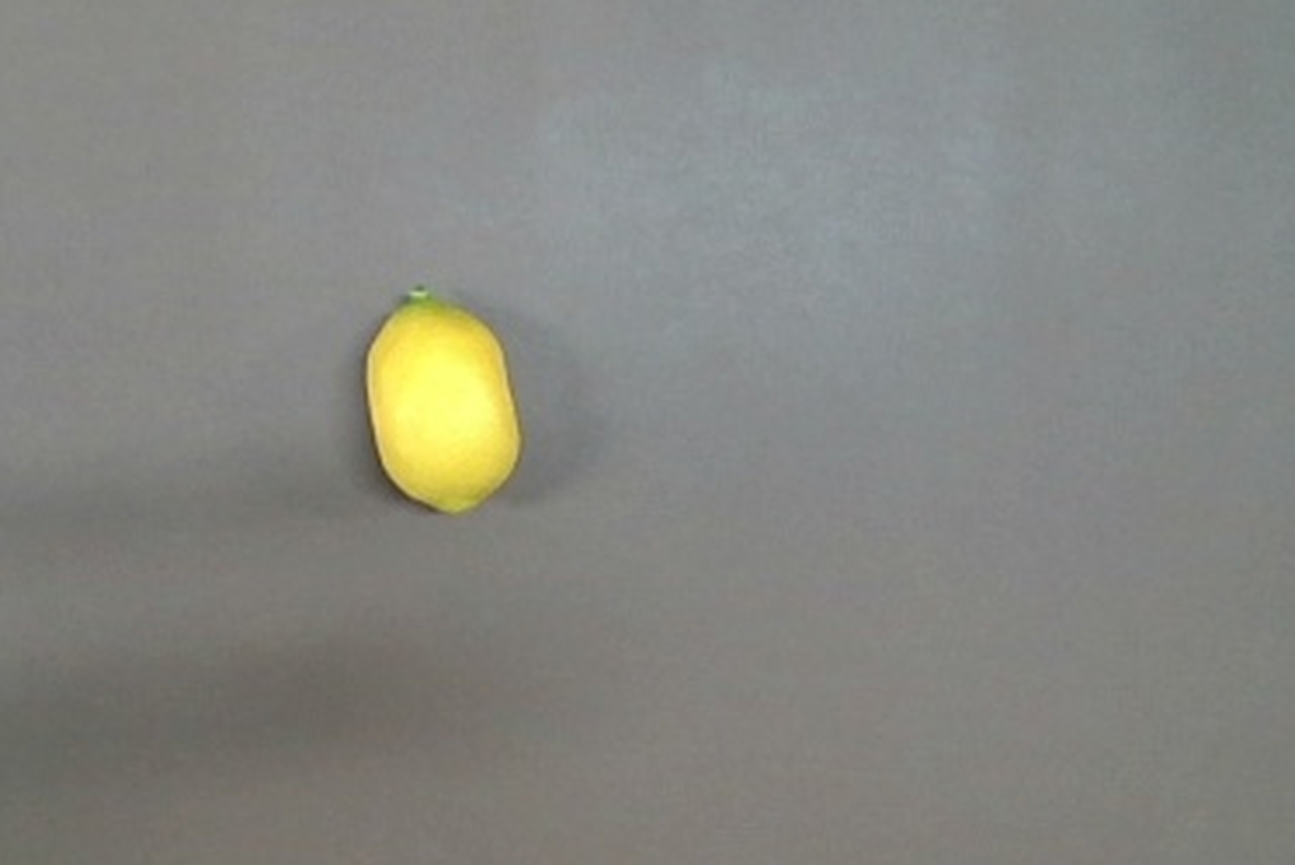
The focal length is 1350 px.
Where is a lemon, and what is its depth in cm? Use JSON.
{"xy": [442, 408], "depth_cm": 52.1}
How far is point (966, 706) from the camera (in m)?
0.60
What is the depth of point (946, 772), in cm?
60.1
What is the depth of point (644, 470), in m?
0.59
